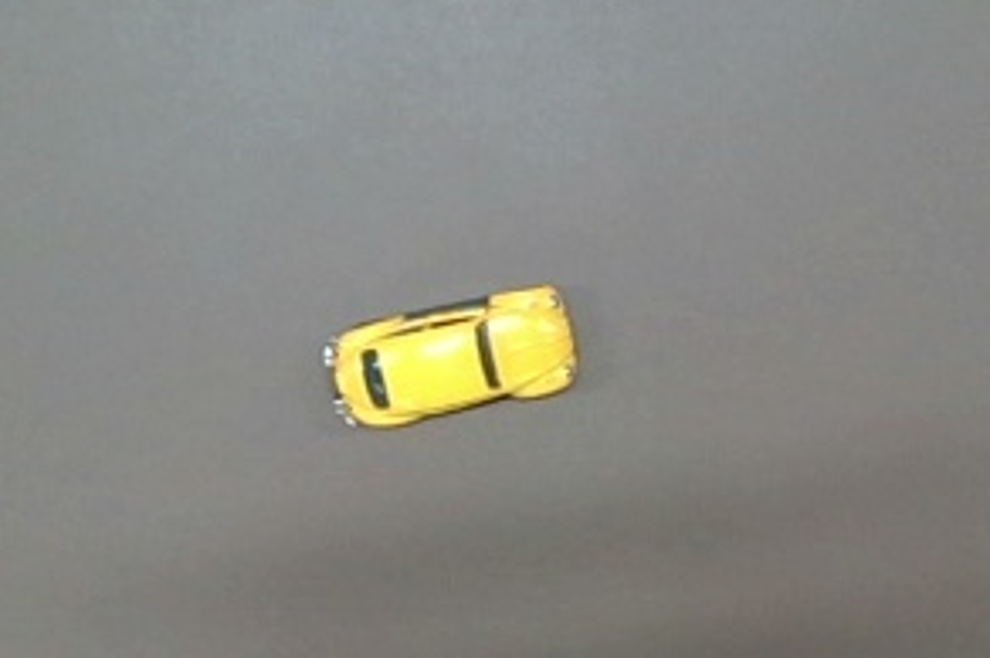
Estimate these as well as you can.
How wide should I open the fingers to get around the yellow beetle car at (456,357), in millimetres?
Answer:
roughly 44 mm
